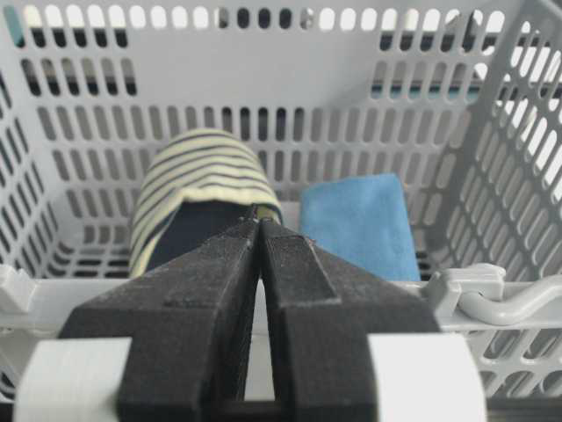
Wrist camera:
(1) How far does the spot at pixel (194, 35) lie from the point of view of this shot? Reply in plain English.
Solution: From where the picture was taken, the spot at pixel (194, 35) is about 42.8 centimeters away.
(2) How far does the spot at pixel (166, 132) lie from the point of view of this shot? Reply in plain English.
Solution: From where the picture was taken, the spot at pixel (166, 132) is about 48.5 centimeters away.
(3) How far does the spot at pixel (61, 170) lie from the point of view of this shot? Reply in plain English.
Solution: From where the picture was taken, the spot at pixel (61, 170) is about 51.8 centimeters away.
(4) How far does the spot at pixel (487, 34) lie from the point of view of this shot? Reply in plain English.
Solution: From where the picture was taken, the spot at pixel (487, 34) is about 44.0 centimeters away.
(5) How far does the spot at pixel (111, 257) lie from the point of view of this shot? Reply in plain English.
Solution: From where the picture was taken, the spot at pixel (111, 257) is about 53.1 centimeters away.
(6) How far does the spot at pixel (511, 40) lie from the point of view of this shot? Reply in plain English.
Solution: From where the picture was taken, the spot at pixel (511, 40) is about 42.8 centimeters away.
